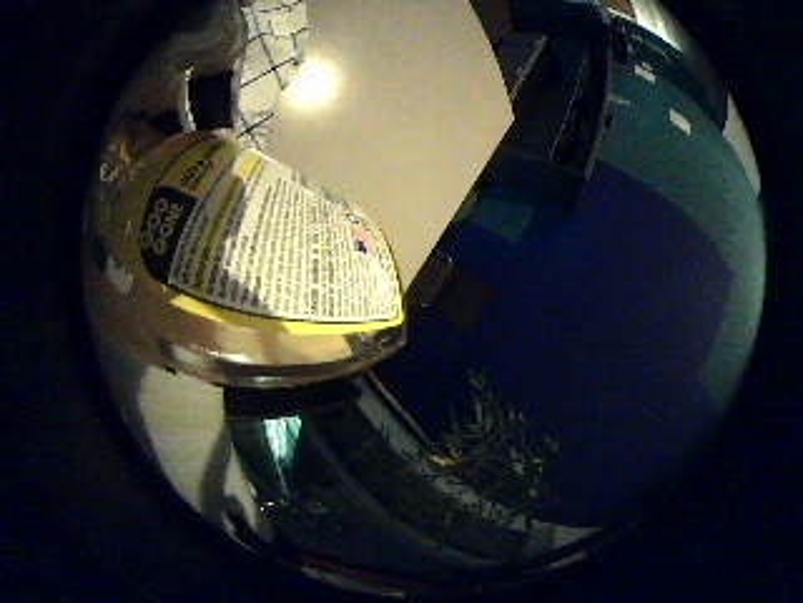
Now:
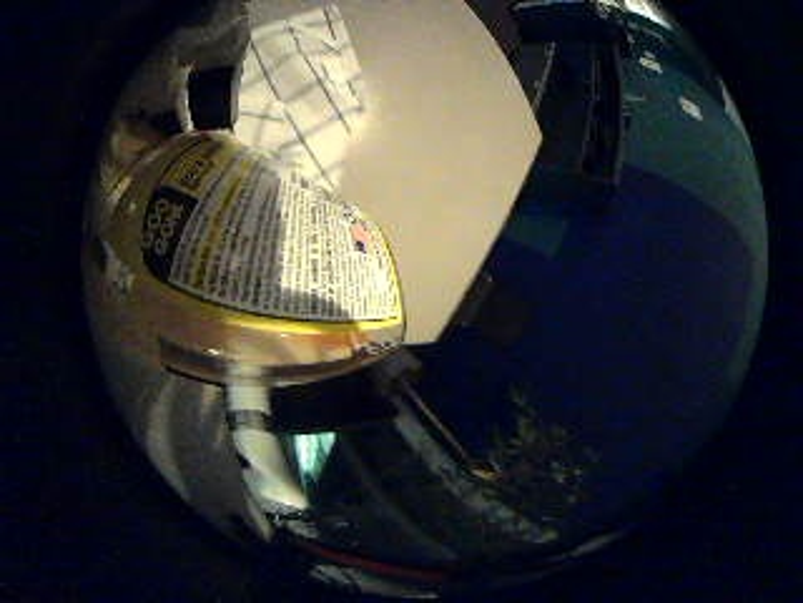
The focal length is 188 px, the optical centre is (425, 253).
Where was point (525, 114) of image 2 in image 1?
[501, 96]
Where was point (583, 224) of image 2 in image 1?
[546, 214]
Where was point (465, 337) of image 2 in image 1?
[424, 318]
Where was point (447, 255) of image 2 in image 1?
[397, 231]
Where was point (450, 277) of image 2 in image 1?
[400, 256]
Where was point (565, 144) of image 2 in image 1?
[538, 132]
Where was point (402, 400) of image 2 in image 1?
[363, 381]
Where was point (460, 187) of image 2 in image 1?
[414, 157]
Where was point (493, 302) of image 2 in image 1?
[452, 284]
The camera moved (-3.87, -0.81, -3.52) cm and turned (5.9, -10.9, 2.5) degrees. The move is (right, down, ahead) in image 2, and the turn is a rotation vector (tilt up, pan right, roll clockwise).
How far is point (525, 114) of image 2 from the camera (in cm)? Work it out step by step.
Same point in image 1: (501, 96)
Lens distortion: too large to triangulate
Depth ≈ 45.9 cm
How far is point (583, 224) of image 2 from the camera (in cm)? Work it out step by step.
Same point in image 1: (546, 214)
Lens distortion: too large to triangulate
Depth ≈ 113.7 cm
